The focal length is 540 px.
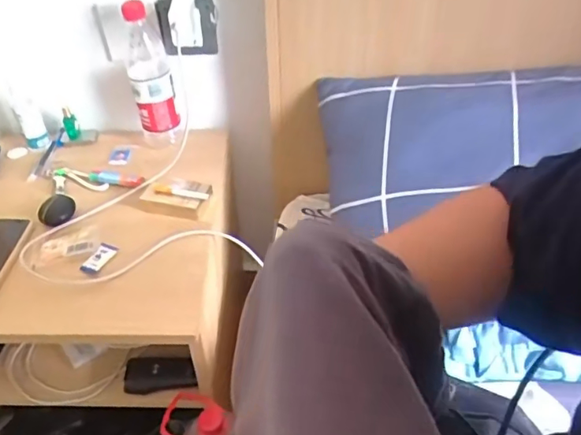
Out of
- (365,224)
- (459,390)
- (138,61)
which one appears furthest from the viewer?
(138,61)

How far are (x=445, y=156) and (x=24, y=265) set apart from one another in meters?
0.579

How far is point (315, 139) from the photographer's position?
890 millimetres

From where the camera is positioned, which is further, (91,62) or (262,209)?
(262,209)

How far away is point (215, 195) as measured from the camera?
0.766 metres

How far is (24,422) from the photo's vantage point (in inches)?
35.41

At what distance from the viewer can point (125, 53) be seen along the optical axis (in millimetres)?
817

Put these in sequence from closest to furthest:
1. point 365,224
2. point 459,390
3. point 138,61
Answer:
point 459,390, point 365,224, point 138,61

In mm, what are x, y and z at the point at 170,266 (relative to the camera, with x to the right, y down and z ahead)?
(-150, 61, 657)

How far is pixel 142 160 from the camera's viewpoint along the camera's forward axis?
0.849m

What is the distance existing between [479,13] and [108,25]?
57.1 cm

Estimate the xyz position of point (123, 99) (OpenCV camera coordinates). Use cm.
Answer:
(-28.7, -20.2, 90.9)

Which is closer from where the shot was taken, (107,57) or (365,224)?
(365,224)

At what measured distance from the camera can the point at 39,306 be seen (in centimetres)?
61.9

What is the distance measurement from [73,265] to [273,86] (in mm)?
387

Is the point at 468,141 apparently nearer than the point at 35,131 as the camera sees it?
Yes

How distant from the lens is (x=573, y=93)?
69.8 centimetres

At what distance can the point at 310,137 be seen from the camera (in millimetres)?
887

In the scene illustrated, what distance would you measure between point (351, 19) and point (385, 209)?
12.20 inches

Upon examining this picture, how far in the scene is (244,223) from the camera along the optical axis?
1.040 m

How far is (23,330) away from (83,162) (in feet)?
1.050

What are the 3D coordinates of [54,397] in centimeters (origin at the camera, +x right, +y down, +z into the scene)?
(-33.7, 25.8, 73.6)

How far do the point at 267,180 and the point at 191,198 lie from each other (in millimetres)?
258
